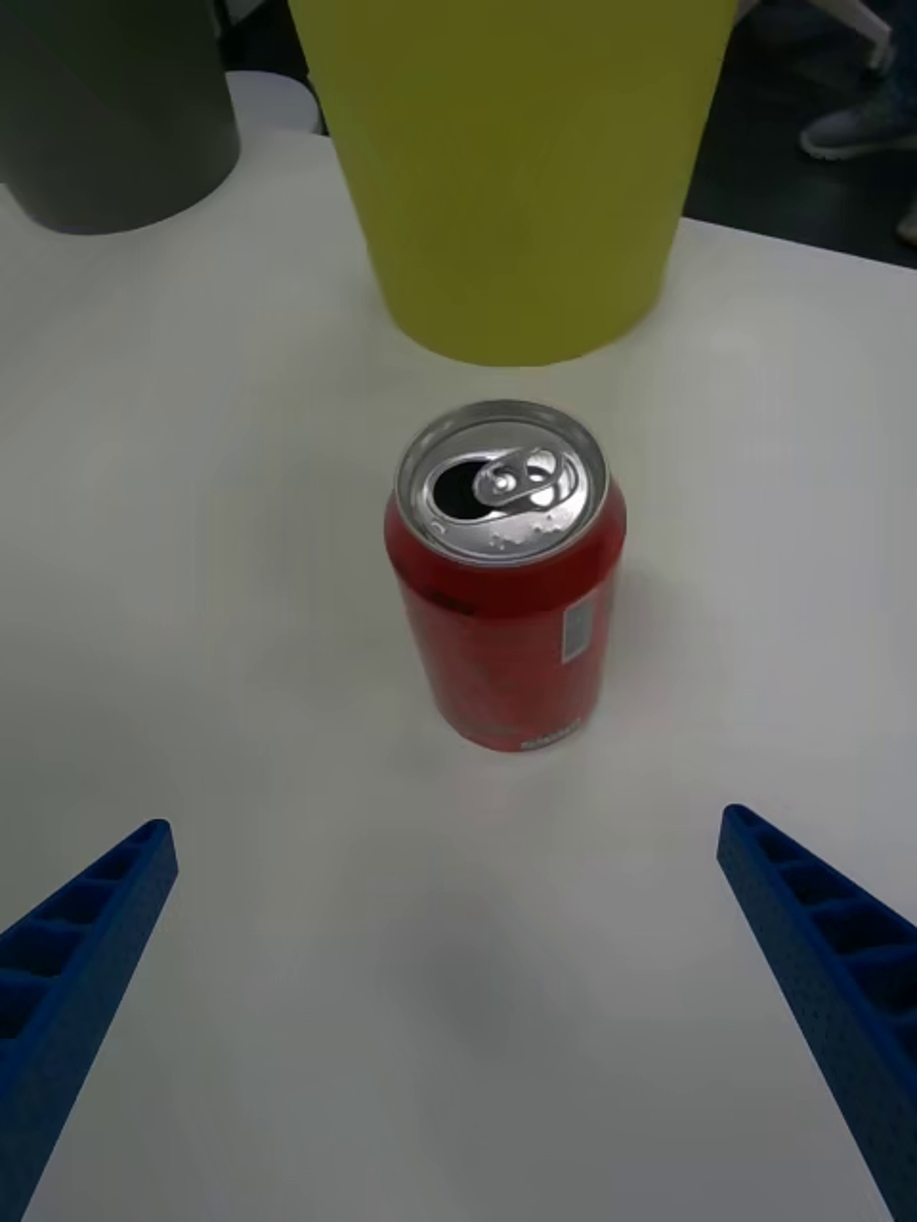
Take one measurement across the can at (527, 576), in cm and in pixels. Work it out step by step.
Physical size ≈ 5.5 cm
Edges: (398, 576), (614, 576)
Apparent size = 614 - 398 = 216 px
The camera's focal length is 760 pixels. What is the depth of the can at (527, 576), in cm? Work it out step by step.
Depth = focal length × physical size / apparent size = 760 × 5.5 / 216 = 19.4 cm
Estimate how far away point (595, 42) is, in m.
0.248
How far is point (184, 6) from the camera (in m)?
0.421
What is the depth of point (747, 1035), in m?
0.227
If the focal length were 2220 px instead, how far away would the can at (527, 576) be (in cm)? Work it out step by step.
Depth = focal length × physical size / apparent size = 2220 × 5.5 / 216 = 56.5 cm
